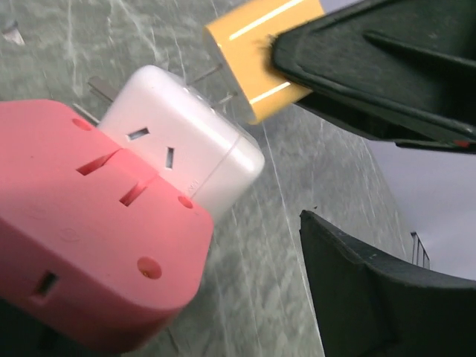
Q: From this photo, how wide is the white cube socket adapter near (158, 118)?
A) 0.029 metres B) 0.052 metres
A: A
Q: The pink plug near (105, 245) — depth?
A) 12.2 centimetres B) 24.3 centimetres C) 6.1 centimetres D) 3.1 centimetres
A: C
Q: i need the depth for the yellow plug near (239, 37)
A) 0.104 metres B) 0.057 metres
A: A
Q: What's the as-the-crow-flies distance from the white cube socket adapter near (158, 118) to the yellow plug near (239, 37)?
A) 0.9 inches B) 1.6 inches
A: B
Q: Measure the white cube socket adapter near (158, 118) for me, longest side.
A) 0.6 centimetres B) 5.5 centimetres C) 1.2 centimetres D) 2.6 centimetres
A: B
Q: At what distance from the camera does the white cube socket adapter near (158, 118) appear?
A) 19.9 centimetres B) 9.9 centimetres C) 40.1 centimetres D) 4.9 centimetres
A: B
